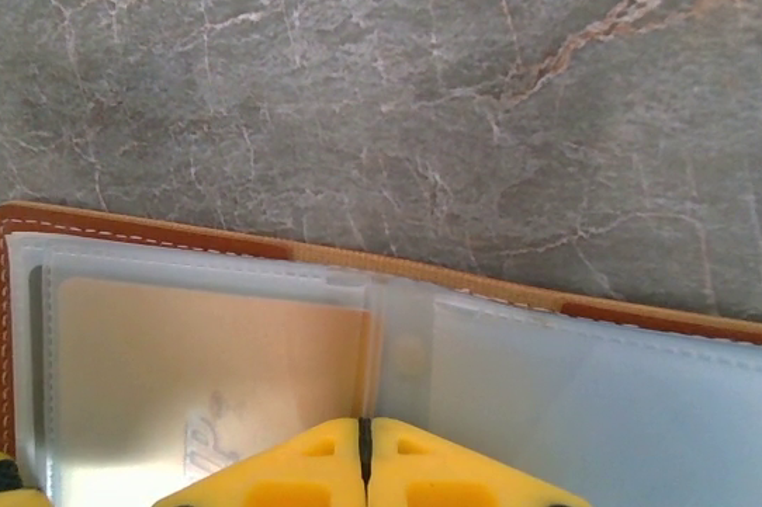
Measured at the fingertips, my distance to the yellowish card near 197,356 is 3.4 centimetres.
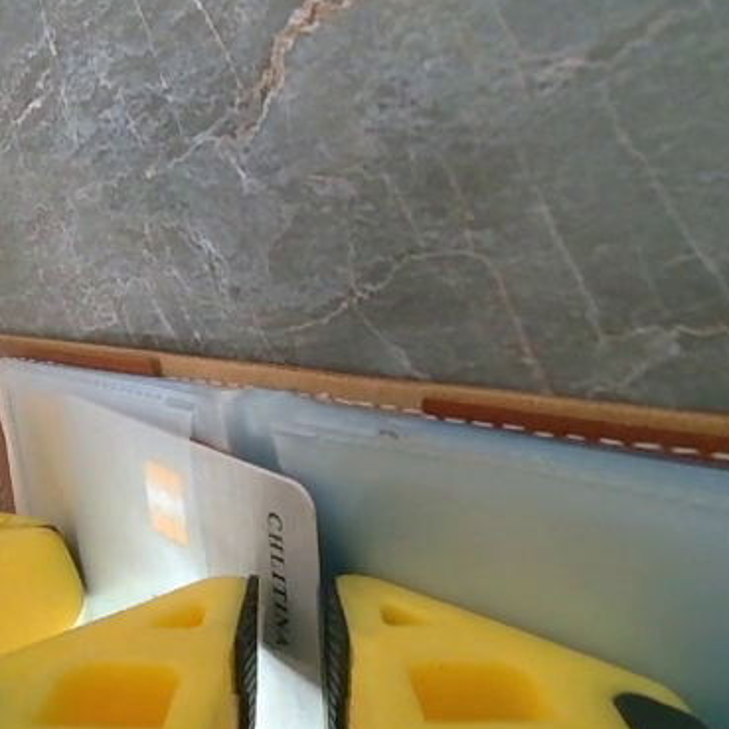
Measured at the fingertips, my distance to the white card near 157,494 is 2.8 centimetres.
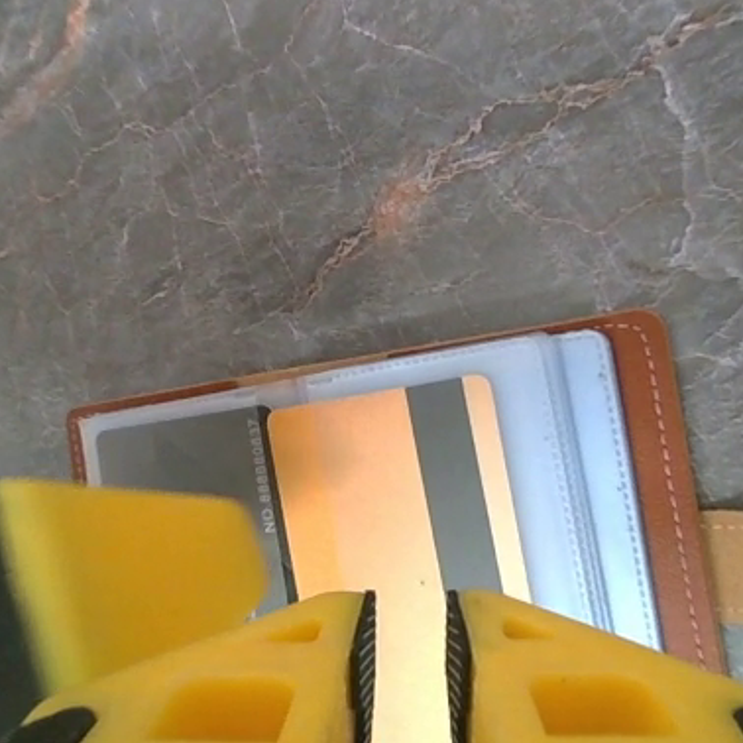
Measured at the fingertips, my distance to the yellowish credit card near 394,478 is 7.0 centimetres.
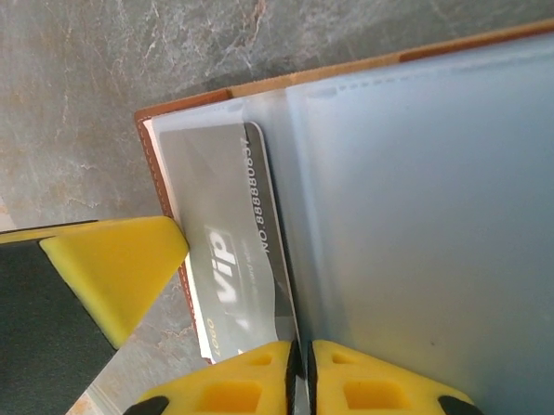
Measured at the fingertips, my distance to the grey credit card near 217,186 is 5.1 centimetres.
